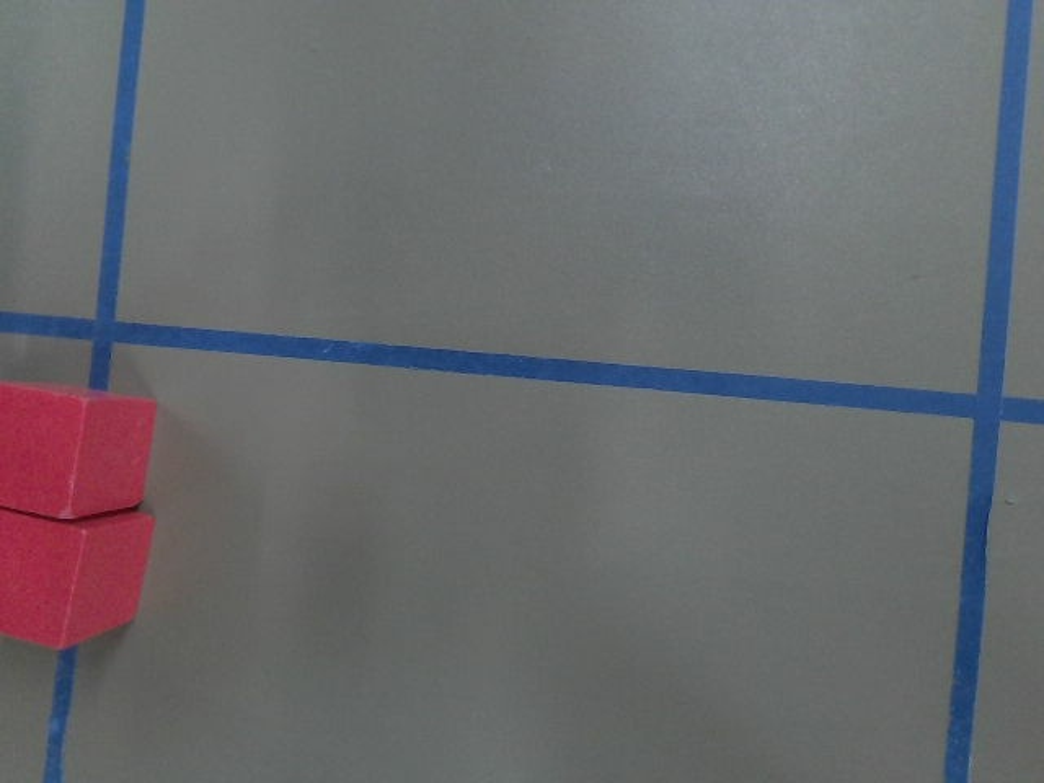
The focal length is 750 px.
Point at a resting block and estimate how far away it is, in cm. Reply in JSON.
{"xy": [74, 444], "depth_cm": 30.2}
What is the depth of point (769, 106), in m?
0.33
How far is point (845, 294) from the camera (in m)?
0.32
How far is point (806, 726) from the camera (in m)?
0.32
